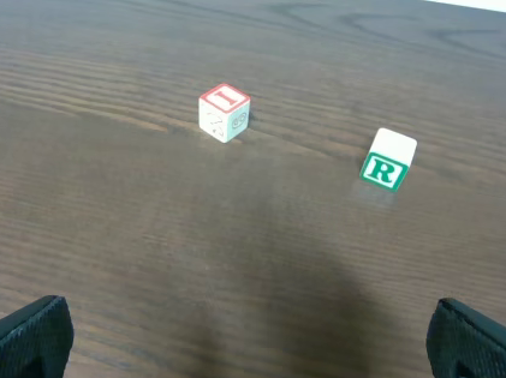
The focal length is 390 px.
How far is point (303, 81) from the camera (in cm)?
38.2
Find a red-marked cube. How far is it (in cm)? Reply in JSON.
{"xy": [224, 102], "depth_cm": 30.0}
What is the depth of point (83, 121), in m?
0.32
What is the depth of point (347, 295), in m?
0.23
